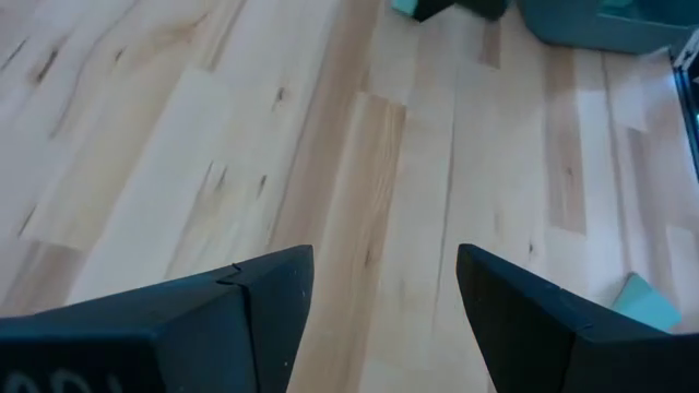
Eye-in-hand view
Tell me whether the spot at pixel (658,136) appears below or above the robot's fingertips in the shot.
Above.
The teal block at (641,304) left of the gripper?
No.
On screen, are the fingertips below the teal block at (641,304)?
No.
